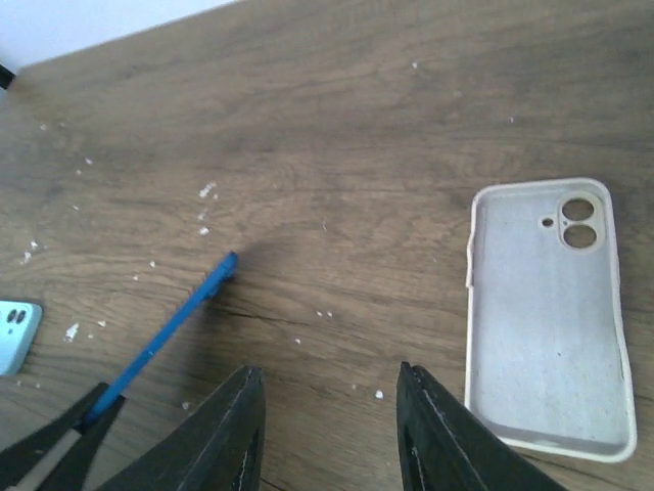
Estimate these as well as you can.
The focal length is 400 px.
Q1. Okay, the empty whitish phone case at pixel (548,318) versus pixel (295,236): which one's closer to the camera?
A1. The empty whitish phone case at pixel (548,318)

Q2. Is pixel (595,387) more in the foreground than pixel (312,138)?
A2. Yep

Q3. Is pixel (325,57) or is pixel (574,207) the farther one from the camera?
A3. Pixel (325,57)

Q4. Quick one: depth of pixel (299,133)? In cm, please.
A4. Approx. 37.0 cm

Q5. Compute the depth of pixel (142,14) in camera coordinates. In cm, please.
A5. Approx. 58.0 cm

